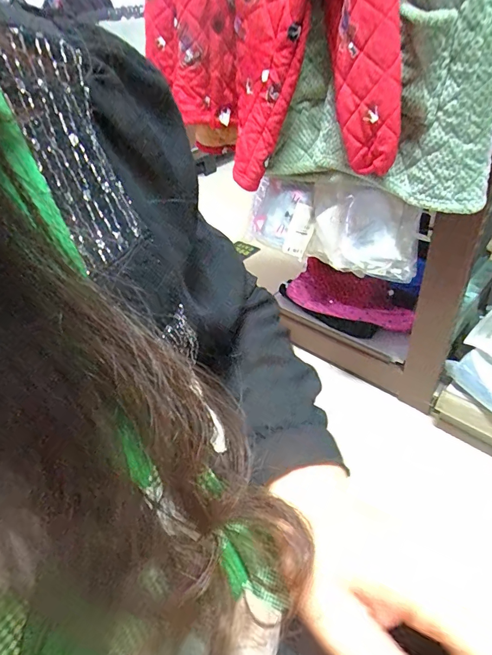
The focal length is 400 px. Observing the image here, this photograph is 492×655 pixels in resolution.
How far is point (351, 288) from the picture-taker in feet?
3.79

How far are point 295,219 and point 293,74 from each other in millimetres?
287

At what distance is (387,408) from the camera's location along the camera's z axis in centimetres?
107.4

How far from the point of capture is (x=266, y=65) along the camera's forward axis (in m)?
0.65

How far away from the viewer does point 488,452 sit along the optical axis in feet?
2.98

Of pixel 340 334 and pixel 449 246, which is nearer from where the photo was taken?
pixel 449 246

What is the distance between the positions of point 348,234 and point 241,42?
1.219 ft

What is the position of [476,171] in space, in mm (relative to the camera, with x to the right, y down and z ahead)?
(328, -222, 571)

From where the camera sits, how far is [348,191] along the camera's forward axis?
0.77 metres

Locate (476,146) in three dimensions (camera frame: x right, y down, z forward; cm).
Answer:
(31.7, -24.9, 55.5)

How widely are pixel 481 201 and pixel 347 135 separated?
0.735 ft

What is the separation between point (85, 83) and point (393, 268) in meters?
0.68

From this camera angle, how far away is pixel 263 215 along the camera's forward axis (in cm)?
89.5

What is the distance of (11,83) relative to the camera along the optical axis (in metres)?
0.15

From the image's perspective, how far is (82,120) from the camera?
16.4cm

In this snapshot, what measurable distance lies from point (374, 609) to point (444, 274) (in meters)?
0.82

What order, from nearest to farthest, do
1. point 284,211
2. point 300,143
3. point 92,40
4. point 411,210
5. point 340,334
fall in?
point 92,40 → point 411,210 → point 300,143 → point 284,211 → point 340,334

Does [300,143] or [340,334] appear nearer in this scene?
[300,143]

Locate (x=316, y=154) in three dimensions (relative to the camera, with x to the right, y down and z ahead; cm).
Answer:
(13.3, -32.9, 76.5)

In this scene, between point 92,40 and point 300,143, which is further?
point 300,143

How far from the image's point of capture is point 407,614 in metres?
0.15

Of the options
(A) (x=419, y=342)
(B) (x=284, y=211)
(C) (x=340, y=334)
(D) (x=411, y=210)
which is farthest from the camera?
(C) (x=340, y=334)

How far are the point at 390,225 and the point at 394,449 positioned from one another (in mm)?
635
